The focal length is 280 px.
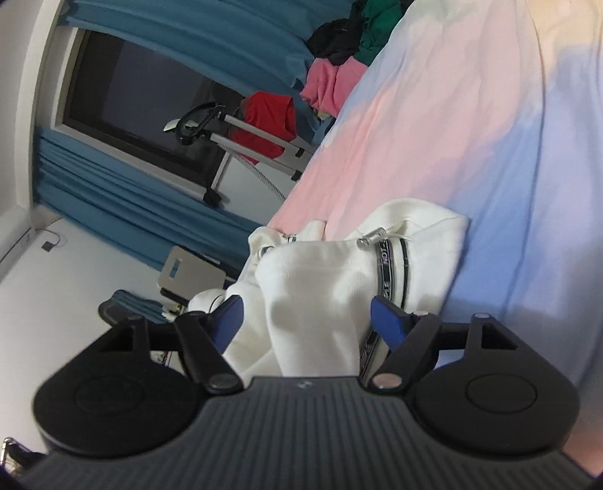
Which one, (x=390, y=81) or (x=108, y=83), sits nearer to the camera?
(x=390, y=81)

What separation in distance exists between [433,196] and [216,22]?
1.584 m

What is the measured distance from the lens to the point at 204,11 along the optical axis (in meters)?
1.087

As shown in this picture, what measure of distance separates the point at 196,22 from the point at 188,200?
1169 mm

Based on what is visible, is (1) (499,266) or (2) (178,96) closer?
(1) (499,266)

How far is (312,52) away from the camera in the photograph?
1.265m

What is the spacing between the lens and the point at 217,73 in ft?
4.228

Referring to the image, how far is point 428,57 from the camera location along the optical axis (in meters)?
0.299

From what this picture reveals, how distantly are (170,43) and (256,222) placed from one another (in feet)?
4.530

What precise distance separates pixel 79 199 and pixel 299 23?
2115 millimetres

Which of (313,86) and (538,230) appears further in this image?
(313,86)

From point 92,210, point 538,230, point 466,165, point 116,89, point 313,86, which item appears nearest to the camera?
point 538,230

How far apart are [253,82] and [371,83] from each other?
1182 millimetres

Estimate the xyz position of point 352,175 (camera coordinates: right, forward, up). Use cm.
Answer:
(6.4, 39.5, 9.0)

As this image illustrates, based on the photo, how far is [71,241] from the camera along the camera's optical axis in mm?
1747

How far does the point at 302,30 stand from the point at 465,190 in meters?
1.505

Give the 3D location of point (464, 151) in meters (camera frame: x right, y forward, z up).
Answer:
(0.138, 0.212, 0.076)

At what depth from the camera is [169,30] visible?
1.123 meters

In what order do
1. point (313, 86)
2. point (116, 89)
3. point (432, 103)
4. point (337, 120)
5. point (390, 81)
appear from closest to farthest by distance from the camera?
point (432, 103)
point (390, 81)
point (337, 120)
point (313, 86)
point (116, 89)

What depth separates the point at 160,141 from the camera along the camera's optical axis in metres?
1.746

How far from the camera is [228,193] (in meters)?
1.892

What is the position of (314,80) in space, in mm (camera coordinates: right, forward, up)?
(32, 1208, 760)

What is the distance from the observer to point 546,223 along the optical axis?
0.124 meters
